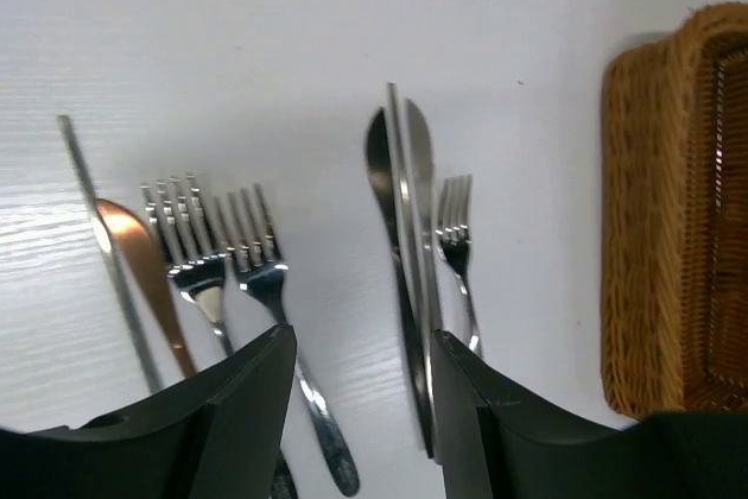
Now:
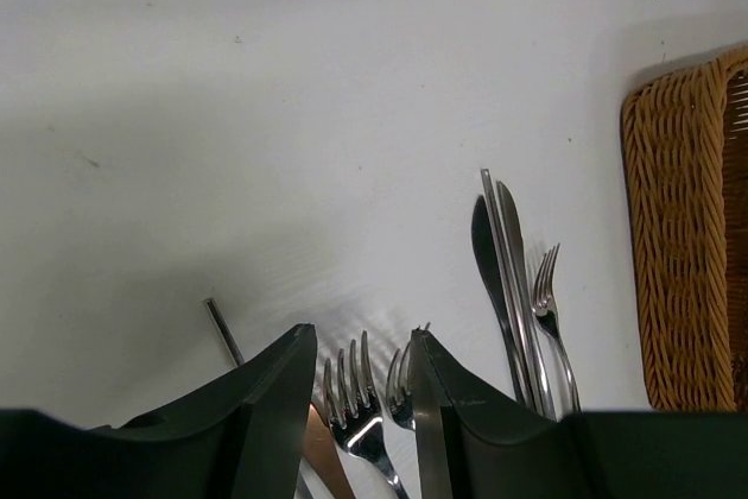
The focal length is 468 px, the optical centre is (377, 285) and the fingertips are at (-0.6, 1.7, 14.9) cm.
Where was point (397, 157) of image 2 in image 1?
[280, 48]
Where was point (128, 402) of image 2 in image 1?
out of view
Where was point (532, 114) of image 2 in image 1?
[468, 46]
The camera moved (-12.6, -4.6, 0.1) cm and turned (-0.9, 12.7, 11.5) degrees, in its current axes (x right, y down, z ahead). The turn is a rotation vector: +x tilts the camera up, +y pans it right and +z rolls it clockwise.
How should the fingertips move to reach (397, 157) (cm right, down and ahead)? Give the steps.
Match in image 1: (280, 48)
Lens distortion: small
Without the rotation = (280, 48) rotated by (0.9, -12.7, -11.5) degrees = (111, 55)
Disparity in x = 111 - 397 = -286 px
Pixels from centre = 111 - 377 = -266 px
Depth = (focal length * move right - pixels from centre * move ahead) / disparity = (468 * (-12.6) - (-266) * 0.1) / (-286) = (-5896.8 - (-26.6)) / (-286) = -5870.2 / (-286) = 20.5 cm
Right of the camera = (x - centre x) * depth / focal length = (397 - 377) * 20.5 / 468 = 0.9 cm
Down from the camera = (y - centre y) * depth / focal length = (157 - 285) * 20.5 / 468 = -5.6 cm
Offset = (right, down, depth) - fingertips = (0.9, -5.6, 20.5) - (-0.6, 1.7, 14.9) = (1.5, -7.3, 5.6) cm
If I closed now, would that point be between the fingertips? no
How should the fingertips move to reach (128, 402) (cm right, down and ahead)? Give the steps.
Match in image 1: out of view, so can't triangulate
Depth by eye ≈ 14.3 cm
Right of the camera = (x - centre x) * depth / focal length = (128 - 377) * 14.3 / 468 = -7.6 cm
Down from the camera = (y - centre y) * depth / focal length = (402 - 285) * 14.3 / 468 = 3.6 cm
Offset = (right, down, depth) - fingertips = (-7.6, 3.6, 14.3) - (-0.6, 1.7, 14.9) = (-7.0, 1.9, -0.6) cm
If I closed now, would that point be between the fingertips? no
